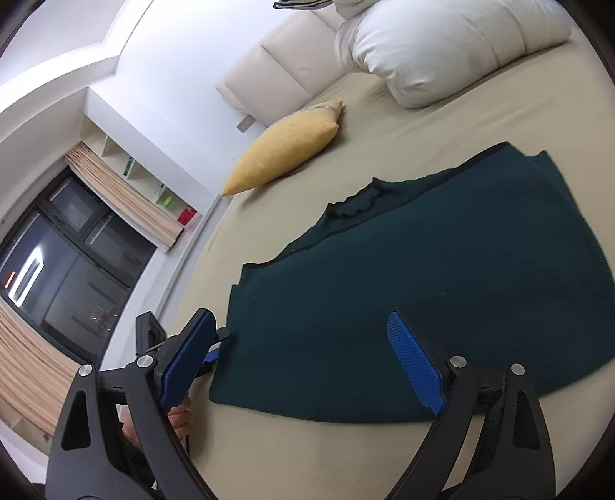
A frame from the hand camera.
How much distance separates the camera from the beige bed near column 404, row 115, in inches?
approx. 17.1 in
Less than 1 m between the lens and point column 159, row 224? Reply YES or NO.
NO
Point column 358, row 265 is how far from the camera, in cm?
approx. 27.7 cm
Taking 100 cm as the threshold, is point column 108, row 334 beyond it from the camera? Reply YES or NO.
YES
